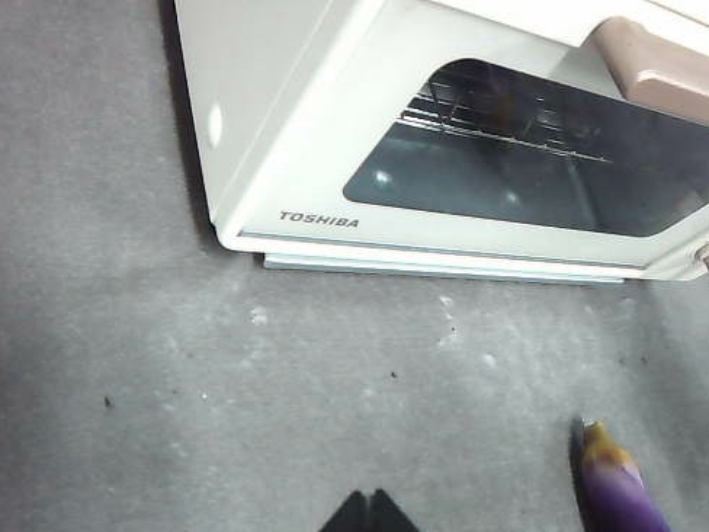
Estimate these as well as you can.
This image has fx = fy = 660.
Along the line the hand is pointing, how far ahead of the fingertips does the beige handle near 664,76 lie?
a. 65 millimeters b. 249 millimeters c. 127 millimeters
c. 127 millimeters
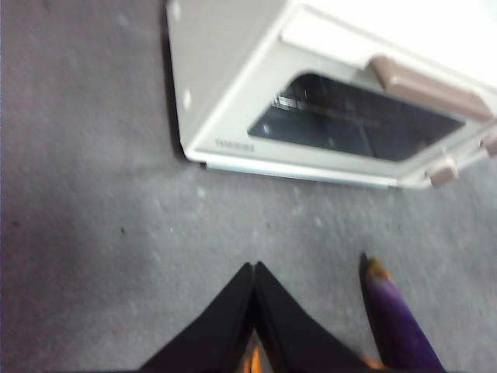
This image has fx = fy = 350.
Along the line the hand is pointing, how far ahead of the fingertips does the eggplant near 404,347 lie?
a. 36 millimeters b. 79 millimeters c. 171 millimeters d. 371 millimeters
c. 171 millimeters
